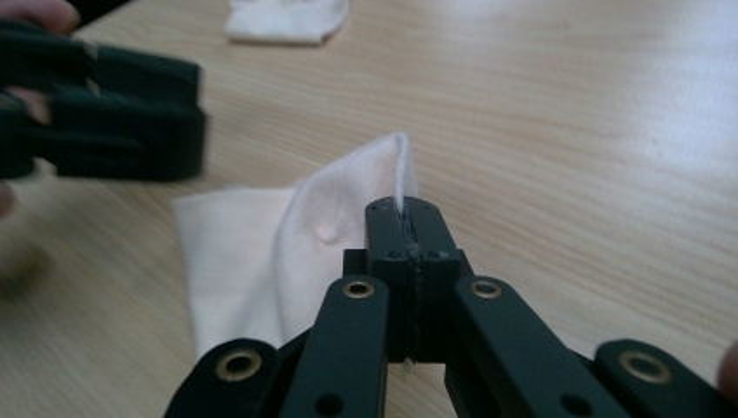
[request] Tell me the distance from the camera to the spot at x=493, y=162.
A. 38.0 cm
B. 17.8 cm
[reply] B
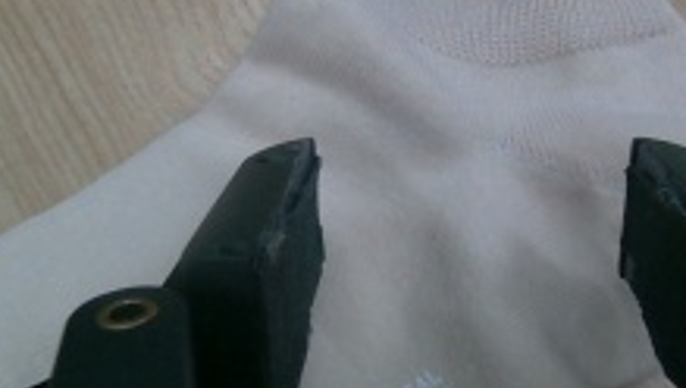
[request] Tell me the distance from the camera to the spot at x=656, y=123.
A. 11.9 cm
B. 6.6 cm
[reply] A
